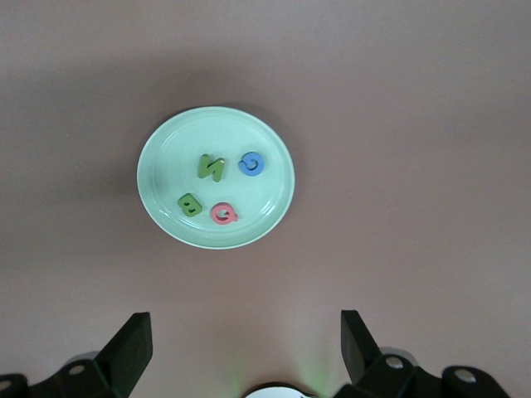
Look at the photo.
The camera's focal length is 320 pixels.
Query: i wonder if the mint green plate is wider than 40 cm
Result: No.
